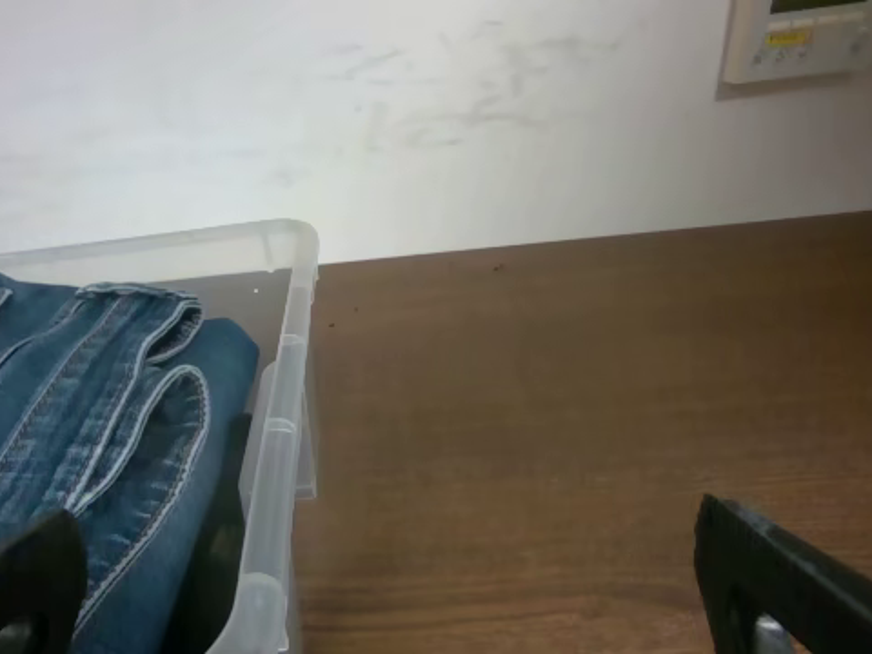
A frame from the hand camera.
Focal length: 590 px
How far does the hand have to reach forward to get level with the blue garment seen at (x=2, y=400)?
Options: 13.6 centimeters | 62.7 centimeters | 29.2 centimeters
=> 13.6 centimeters
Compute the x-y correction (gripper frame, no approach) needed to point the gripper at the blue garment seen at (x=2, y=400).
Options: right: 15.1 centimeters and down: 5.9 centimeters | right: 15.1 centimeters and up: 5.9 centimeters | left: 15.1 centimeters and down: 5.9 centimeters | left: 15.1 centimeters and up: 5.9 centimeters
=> left: 15.1 centimeters and down: 5.9 centimeters
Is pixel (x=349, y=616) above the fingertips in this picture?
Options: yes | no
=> no
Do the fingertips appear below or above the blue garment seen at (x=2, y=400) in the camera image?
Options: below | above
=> below
